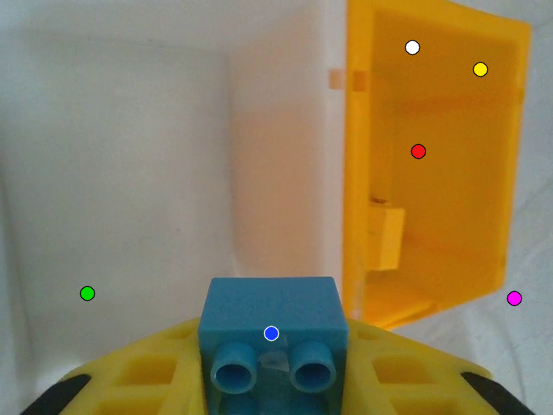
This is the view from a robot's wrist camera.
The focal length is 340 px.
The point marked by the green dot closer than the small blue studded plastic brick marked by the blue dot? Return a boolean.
False
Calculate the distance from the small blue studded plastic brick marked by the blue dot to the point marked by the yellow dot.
7 inches
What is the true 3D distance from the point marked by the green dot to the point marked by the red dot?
8 inches
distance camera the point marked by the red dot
8 inches
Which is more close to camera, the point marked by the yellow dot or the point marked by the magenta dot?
The point marked by the yellow dot
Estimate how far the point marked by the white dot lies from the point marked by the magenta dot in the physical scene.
13 inches
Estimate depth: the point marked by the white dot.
7 inches
